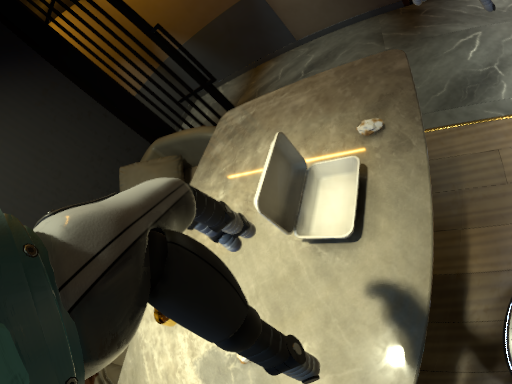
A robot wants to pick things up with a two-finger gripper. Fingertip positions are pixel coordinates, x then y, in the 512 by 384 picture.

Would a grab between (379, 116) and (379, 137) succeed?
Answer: Yes

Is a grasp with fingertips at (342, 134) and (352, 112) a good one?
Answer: No

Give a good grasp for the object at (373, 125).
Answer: [[362, 119], [374, 139]]

